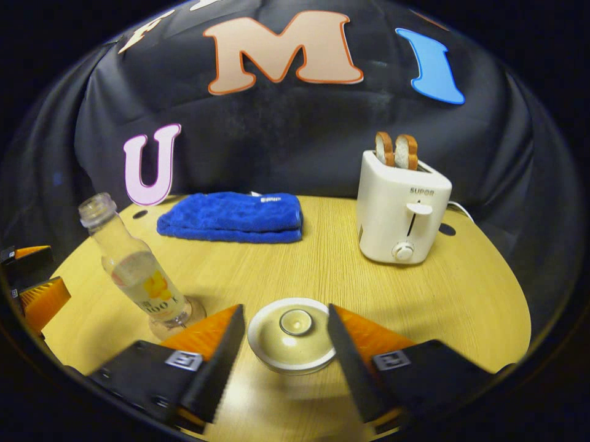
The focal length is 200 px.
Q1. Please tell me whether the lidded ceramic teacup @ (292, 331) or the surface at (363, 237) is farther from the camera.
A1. I'd go with the surface at (363, 237).

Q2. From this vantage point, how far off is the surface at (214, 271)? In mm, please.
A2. Estimated at 305 millimeters.

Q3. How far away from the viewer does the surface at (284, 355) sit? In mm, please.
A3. The camera is 133 millimeters from the surface at (284, 355).

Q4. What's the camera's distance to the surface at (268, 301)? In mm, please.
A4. Looks like 252 millimeters.

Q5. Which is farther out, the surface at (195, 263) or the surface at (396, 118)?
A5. Farther: the surface at (396, 118)

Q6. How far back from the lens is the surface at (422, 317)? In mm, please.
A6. The depth is 198 millimeters.

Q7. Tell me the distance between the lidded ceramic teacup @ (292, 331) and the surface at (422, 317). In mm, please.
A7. Estimated: 191 millimeters.

